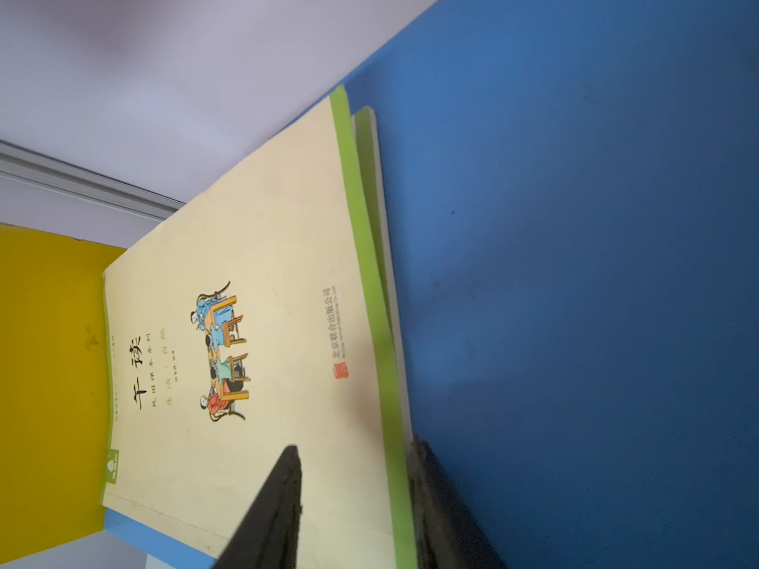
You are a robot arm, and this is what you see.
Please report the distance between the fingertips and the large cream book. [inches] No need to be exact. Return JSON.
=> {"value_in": 3}
